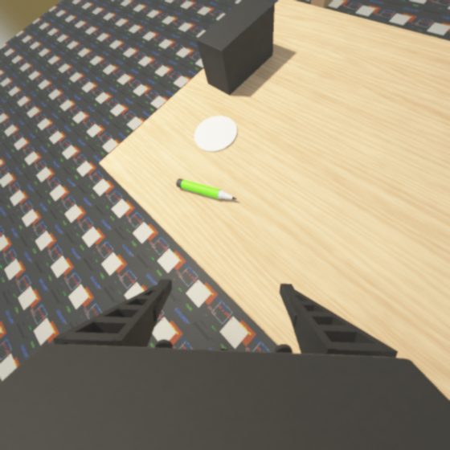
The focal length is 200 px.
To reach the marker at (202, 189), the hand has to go left.
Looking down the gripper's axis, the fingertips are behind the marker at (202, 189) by 26.4 cm.
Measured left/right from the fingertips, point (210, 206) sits 3.1 cm left.
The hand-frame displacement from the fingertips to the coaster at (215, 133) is 2.7 cm left, 14.2 cm up and 34.9 cm forward.
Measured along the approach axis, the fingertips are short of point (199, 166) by 31.5 cm.
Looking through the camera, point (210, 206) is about 36.9 cm away.
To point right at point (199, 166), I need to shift 5.8 cm left and 7.5 cm up.
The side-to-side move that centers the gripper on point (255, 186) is 4.9 cm right.
